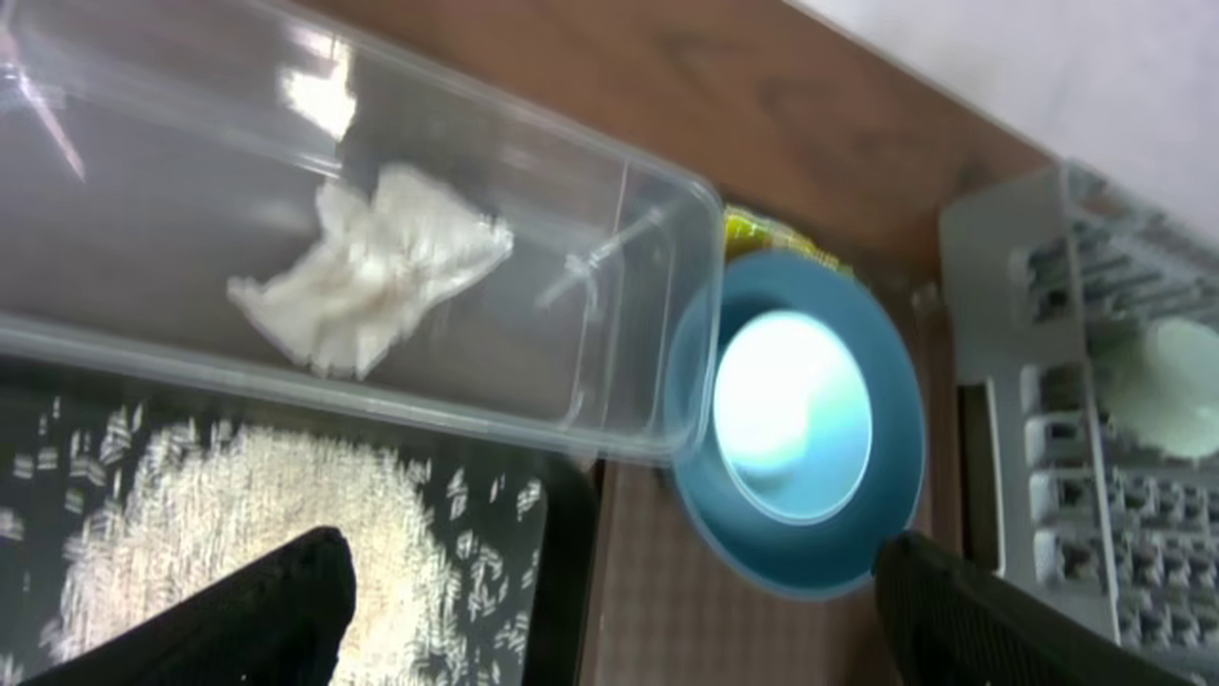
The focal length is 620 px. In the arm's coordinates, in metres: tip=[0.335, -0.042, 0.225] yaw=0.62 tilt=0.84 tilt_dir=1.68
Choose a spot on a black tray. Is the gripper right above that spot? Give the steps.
Black tray: at (61, 401)
Where the gripper would land: (380, 522)
Gap right in the picture ≈ -0.126 m
Gap up in the picture ≈ 0.047 m
Picture right, in the arm's axes = (cos(yaw), sin(yaw)) = (cos(0.62), sin(0.62)) = (0.814, 0.581)
Picture up, in the arm's axes = (-sin(yaw), cos(yaw)) = (-0.581, 0.814)
Move = gap right × picture right + gap up × picture up = -0.126 × (0.814, 0.581) + 0.047 × (-0.581, 0.814) = (-0.130, -0.035) m
New position = tip + move = (0.335, -0.042) + (-0.130, -0.035) = (0.205, -0.077) m
Length of the move = √((-0.130)² + (-0.035)²) = 0.135 m
Lined up (within 0.02 m)? 0.135 ≥ 0.02, so no
